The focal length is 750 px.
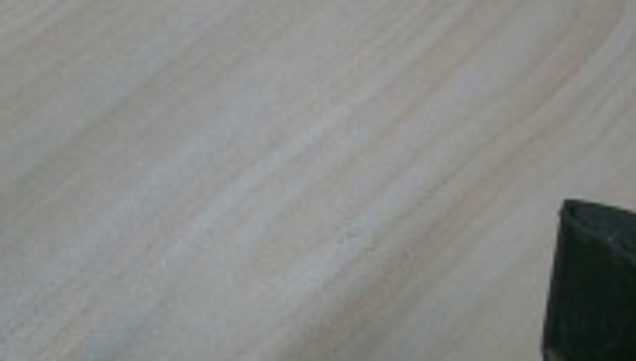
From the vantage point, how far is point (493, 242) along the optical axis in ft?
0.47

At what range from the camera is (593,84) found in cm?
16.8

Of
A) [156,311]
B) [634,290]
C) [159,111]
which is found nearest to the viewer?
[634,290]

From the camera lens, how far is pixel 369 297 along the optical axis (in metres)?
0.13

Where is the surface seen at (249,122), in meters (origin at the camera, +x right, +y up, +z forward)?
(-0.014, 0.012, 0.148)

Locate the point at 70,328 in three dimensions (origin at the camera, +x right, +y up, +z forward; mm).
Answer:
(-42, -25, 122)

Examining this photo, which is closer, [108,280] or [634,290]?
[634,290]

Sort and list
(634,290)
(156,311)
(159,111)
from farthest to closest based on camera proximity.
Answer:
(159,111) > (156,311) > (634,290)

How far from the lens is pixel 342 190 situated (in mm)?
144

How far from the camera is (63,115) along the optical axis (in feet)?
0.47

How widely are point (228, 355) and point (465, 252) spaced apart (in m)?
0.05

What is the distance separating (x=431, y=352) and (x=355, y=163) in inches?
1.53

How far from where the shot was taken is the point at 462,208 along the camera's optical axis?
147 millimetres

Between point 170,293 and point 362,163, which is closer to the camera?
point 170,293

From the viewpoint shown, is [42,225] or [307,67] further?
[307,67]

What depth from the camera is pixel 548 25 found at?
174mm

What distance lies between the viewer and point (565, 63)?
0.556 feet

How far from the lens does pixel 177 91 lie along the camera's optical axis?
149 millimetres

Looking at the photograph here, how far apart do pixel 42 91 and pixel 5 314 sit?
4.7 centimetres

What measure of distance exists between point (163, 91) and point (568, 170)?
0.269ft

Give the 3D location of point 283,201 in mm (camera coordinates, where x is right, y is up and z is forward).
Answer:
(-7, -4, 141)

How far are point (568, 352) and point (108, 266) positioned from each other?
0.248 ft

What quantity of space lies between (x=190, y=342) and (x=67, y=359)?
21 mm
